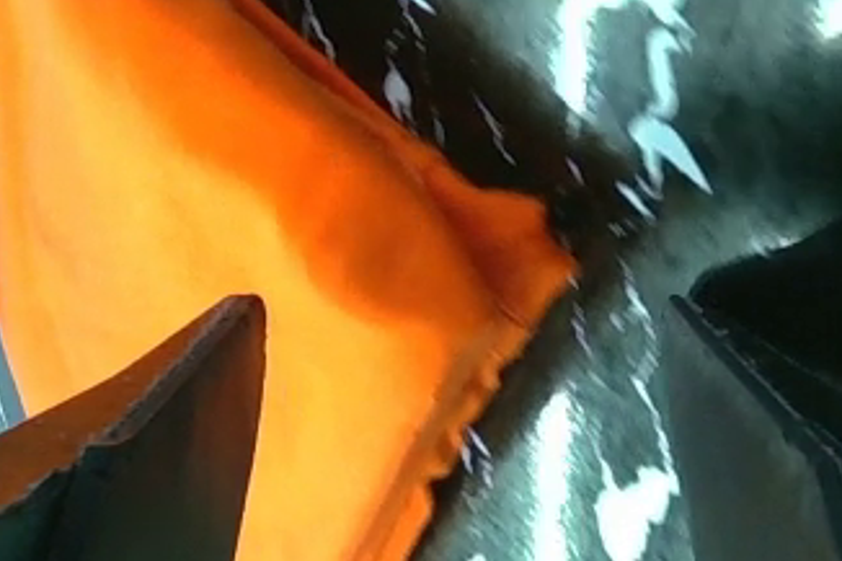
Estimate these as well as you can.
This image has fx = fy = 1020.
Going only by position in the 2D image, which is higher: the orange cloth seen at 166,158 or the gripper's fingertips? the orange cloth seen at 166,158
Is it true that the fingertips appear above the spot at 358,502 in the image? yes
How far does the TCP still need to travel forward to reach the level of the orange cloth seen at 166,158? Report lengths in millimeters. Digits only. 34
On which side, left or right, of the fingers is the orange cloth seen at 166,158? left
